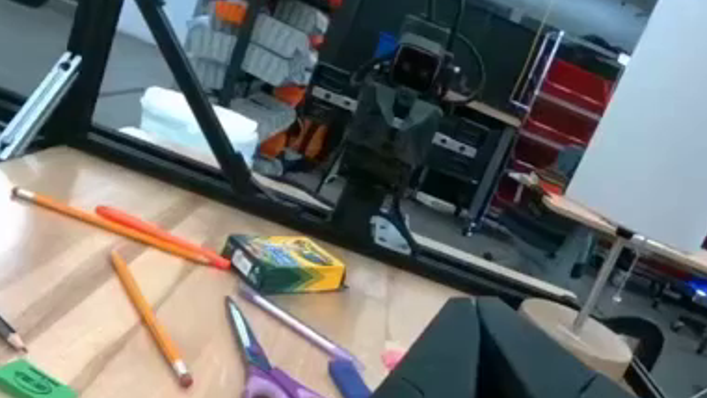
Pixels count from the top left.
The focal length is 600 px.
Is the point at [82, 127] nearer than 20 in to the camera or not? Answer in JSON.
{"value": false}
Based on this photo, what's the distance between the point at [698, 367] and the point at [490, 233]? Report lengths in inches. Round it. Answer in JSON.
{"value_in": 60}
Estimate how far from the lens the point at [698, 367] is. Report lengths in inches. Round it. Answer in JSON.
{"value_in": 136}
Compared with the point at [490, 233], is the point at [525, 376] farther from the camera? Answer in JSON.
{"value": false}
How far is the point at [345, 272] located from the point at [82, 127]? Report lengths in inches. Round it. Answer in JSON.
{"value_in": 15}
